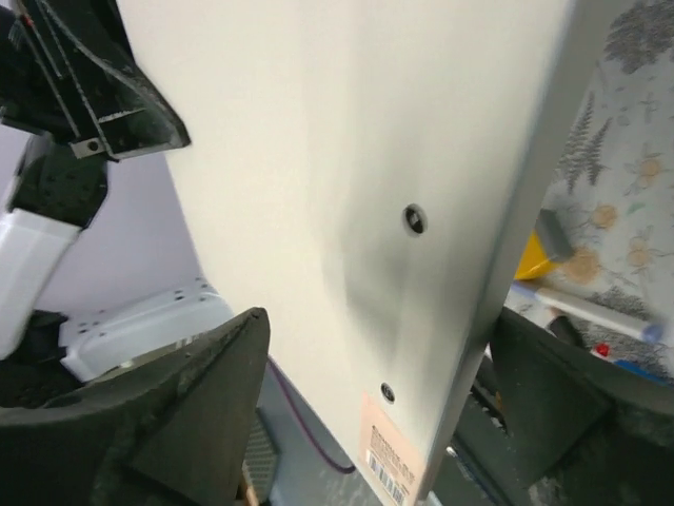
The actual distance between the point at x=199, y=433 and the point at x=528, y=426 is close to seven centimetres.
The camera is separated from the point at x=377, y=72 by ten centimetres.
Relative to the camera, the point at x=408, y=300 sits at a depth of fourteen centimetres.
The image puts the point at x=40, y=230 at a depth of forty centimetres.
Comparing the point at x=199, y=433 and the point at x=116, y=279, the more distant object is the point at x=116, y=279.
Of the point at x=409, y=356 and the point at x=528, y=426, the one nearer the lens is the point at x=528, y=426.
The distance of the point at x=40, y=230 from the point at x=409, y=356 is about thirty-seven centimetres.
